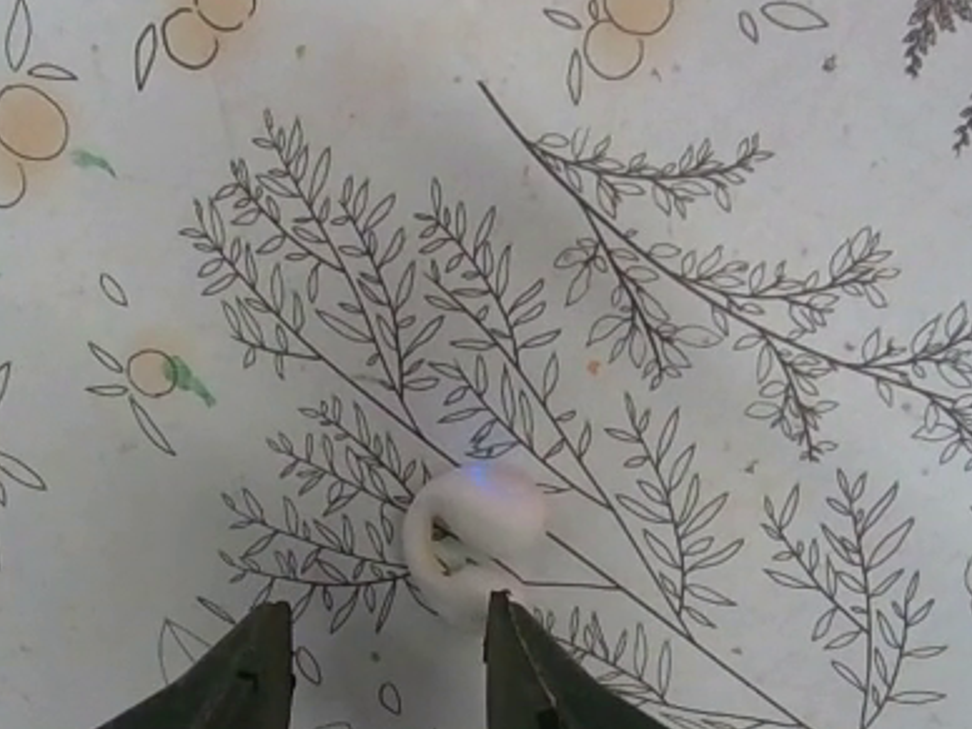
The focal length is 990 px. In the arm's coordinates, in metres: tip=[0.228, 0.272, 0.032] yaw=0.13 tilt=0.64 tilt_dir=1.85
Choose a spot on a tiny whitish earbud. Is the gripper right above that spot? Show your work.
Tiny whitish earbud: at (469, 539)
Going straight down, the gripper lands at: (401, 583)
Error right in the picture ≈ 0.011 m
Error up in the picture ≈ 0.009 m
Picture right, in the arm's axes = (cos(yaw), sin(yaw)) = (cos(0.13), sin(0.13)) = (0.992, 0.130)
Picture up, in the arm's axes = (-sin(yaw), cos(yaw)) = (-0.130, 0.992)
Move = error right * picture right + error up * picture up = 0.011 * (0.992, 0.130) + 0.009 * (-0.130, 0.992) = (0.010, 0.010) m
Goal = tip + move = (0.228, 0.272) + (0.010, 0.010) = (0.238, 0.282) m
Length of the move = sqrt(0.010^2 + 0.010^2) = 0.014 m
Lined up (within 0.02 m)? 0.014 < 0.02, so yes
